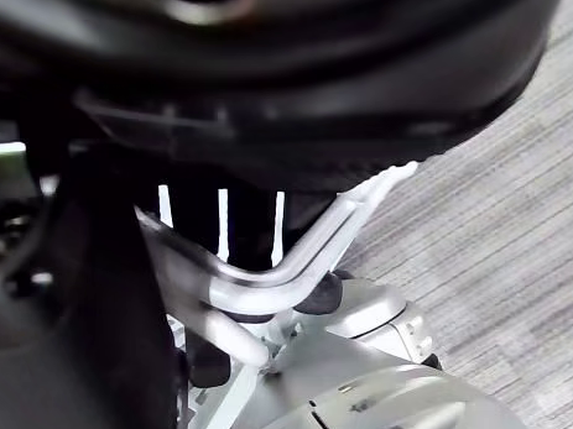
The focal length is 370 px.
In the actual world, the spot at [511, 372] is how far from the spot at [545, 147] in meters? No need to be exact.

0.38 meters

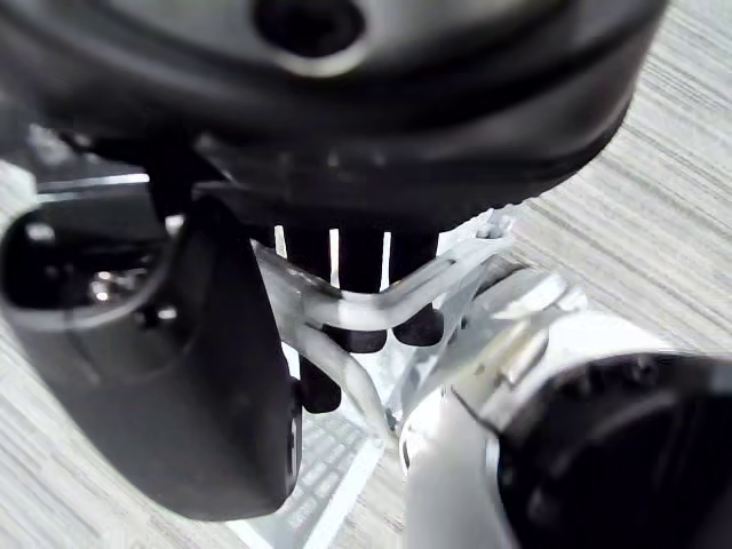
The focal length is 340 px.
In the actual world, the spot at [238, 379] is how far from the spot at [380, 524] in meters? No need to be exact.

0.76 meters

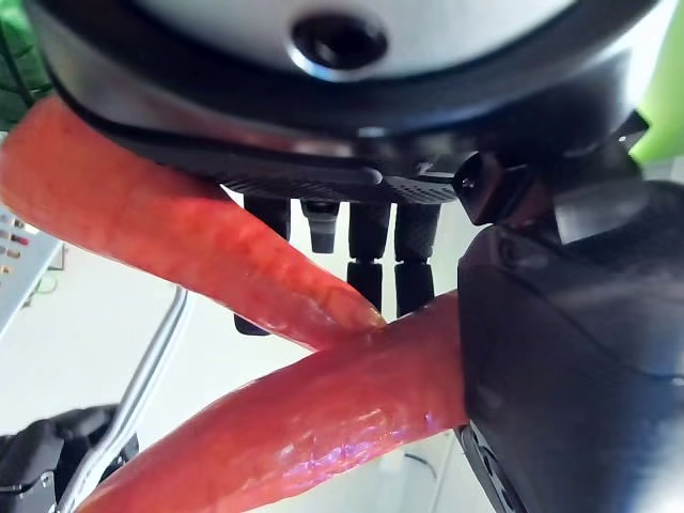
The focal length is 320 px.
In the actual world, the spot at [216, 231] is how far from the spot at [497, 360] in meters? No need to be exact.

0.07 meters

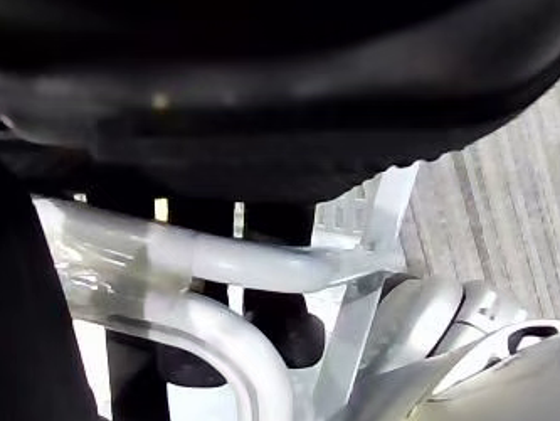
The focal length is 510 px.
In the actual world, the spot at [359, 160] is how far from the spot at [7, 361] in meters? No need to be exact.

0.05 meters

